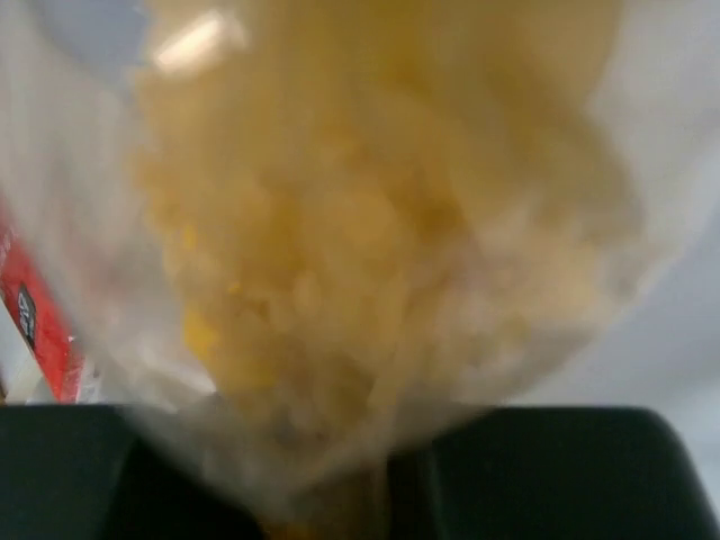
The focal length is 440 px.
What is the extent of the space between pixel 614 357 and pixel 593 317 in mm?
18

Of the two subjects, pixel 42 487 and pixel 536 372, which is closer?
pixel 42 487

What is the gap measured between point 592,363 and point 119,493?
186 mm

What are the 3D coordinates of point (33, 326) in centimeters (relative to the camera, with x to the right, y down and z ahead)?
(-16.4, 2.6, 21.9)

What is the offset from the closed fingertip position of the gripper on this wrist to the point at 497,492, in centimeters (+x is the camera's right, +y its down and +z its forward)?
(3.1, 2.2, -7.1)

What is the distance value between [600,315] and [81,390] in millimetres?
265

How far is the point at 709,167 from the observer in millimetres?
177

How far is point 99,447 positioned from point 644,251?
203 mm

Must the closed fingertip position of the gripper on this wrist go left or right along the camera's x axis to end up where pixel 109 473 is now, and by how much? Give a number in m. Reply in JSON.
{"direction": "left", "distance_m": 0.030}

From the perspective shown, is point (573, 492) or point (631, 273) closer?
point (573, 492)

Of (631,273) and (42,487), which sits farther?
(631,273)

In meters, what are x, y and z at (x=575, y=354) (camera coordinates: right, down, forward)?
(0.095, 0.036, 0.194)

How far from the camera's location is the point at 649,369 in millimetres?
182

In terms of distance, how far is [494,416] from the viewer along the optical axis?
0.264ft

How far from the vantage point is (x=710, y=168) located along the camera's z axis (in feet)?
0.580

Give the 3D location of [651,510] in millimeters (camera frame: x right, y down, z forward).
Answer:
(29, 23, 43)

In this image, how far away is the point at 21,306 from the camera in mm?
223

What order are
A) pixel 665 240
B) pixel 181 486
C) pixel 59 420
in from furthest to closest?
pixel 665 240, pixel 181 486, pixel 59 420

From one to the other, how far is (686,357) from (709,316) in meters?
0.018

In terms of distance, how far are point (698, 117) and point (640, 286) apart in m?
0.073

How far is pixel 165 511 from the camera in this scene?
0.268ft

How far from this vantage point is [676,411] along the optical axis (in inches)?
6.97

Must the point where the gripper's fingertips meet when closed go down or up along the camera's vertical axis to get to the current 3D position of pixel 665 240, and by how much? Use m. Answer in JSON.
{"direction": "up", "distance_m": 0.031}

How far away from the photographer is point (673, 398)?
0.178 metres

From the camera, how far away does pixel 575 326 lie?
0.641 ft

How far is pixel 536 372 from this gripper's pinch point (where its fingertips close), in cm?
10.1

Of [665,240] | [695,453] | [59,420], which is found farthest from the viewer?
[665,240]
